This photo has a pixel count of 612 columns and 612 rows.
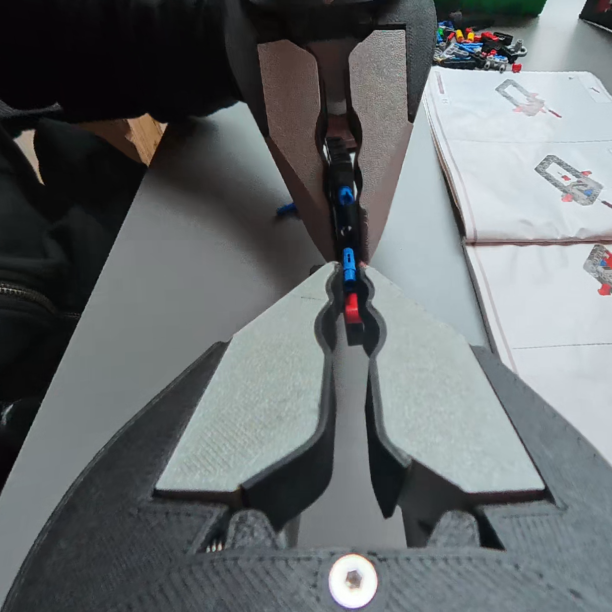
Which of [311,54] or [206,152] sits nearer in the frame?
[311,54]

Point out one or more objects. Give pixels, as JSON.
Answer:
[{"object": "blue pin", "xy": [349, 265]}]

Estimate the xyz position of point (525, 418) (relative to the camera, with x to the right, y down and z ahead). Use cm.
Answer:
(4.3, 2.2, 7.3)

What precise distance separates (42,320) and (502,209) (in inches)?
12.30

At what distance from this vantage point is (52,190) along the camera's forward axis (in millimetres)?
339

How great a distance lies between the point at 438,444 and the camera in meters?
0.069

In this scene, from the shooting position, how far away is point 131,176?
1.179 ft

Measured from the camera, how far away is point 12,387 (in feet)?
0.814

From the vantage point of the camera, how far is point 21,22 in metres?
0.309

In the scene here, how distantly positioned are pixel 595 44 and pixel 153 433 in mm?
630

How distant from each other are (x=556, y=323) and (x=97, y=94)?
38.3cm

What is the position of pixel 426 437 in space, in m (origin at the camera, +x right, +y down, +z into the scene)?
(0.023, 0.024, 0.071)

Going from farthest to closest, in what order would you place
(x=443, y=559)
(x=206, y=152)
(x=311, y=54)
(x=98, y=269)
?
(x=206, y=152) → (x=98, y=269) → (x=311, y=54) → (x=443, y=559)

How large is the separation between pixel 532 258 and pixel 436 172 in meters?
0.111

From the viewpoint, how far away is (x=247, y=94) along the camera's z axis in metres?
0.177

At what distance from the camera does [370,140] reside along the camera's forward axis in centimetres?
16.7

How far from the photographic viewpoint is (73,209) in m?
0.334

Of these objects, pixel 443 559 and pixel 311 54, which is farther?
pixel 311 54
